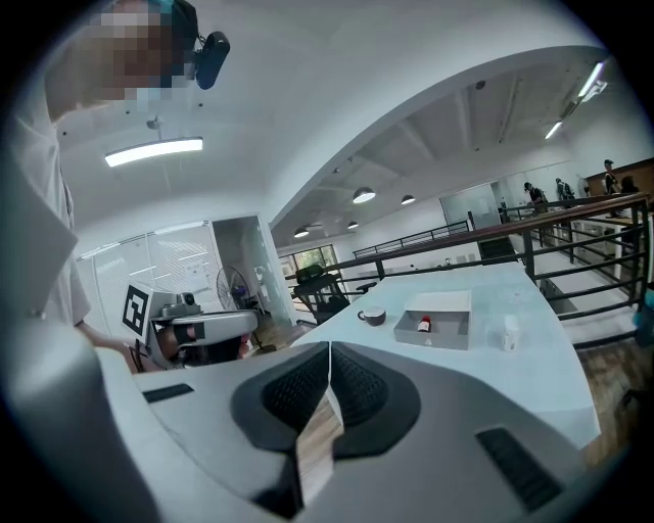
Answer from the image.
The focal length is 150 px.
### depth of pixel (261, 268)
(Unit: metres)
That's 3.311 m.

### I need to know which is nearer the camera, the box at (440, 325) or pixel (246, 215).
The box at (440, 325), by the look of it.

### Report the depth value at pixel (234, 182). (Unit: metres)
About 2.526 m.

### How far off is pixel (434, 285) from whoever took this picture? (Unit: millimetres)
837 mm.

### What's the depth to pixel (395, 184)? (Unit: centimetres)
573.0 cm.

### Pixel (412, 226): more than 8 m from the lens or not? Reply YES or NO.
NO

